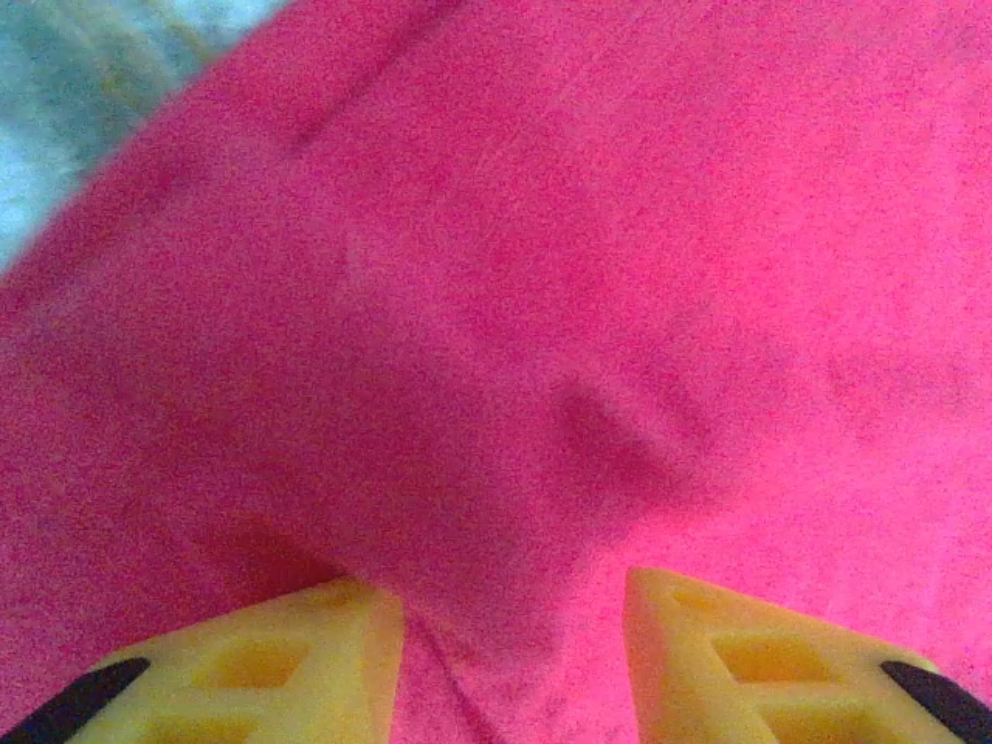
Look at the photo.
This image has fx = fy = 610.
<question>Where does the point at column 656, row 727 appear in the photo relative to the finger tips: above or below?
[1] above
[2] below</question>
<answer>2</answer>
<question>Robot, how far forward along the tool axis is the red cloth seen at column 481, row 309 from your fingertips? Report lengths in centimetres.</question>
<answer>1.2 cm</answer>
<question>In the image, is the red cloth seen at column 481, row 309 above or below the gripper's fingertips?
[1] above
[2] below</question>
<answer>1</answer>
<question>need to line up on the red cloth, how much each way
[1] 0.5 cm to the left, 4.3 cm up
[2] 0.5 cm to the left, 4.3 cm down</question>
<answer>1</answer>
